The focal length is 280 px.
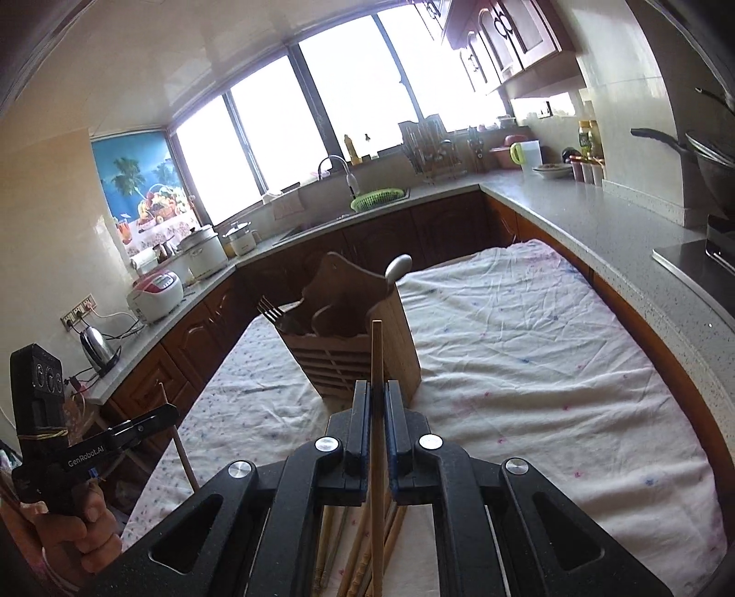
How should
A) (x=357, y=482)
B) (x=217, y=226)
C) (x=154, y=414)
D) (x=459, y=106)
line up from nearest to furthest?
(x=357, y=482) → (x=154, y=414) → (x=459, y=106) → (x=217, y=226)

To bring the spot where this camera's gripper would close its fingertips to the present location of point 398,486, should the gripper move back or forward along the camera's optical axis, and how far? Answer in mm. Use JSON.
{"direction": "back", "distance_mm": 63}

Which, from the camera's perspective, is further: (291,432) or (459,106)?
(459,106)

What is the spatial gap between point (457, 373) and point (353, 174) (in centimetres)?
158.1

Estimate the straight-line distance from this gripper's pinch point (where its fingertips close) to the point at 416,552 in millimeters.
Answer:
178

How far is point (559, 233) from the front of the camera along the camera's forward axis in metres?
0.47

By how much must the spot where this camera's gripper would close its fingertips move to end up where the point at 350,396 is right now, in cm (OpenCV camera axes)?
(-3.1, 7.1, 23.3)

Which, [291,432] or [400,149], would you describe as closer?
[291,432]

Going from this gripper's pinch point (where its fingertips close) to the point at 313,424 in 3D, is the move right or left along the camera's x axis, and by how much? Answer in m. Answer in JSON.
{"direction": "left", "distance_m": 0.082}

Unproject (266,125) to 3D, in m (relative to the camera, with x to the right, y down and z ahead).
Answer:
(-0.823, -1.470, 1.715)

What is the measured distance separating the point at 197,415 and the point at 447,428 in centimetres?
46.5

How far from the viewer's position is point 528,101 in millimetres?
1154

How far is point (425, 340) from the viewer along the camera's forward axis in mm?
429

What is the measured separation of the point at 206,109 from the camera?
160.8 centimetres

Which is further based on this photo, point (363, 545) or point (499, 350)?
point (499, 350)

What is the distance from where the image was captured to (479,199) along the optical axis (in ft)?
3.84

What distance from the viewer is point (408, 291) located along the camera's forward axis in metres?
0.57

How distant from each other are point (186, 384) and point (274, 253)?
0.83 meters

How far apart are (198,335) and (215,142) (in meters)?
1.73

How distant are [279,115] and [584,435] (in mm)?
2377

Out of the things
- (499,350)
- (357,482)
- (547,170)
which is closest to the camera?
(357,482)

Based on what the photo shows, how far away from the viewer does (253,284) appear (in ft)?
5.25

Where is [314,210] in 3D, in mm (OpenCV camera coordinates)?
(-402, -723, 1837)

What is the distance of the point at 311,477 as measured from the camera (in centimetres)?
6.3

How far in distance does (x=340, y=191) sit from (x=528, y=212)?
1381 mm

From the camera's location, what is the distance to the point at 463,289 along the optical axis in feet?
1.68

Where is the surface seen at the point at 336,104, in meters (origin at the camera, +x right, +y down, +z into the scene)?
(-0.257, -1.498, 1.598)
